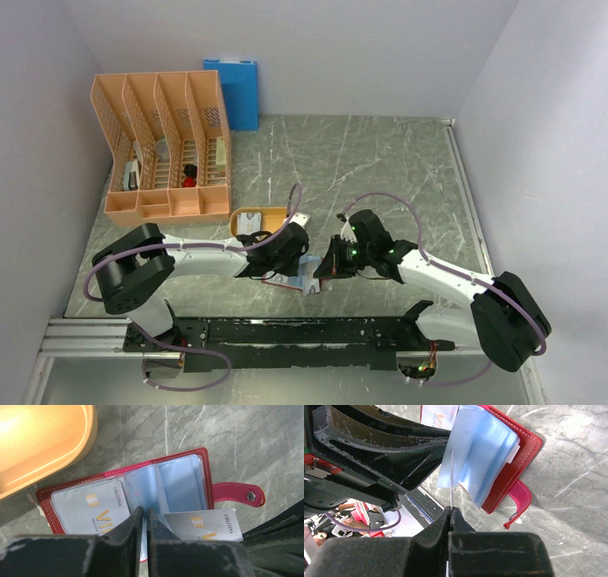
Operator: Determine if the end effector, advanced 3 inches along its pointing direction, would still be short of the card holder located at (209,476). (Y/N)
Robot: N
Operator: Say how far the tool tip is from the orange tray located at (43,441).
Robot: It measures 4.0 inches.
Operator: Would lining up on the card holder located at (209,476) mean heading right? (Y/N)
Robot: Y
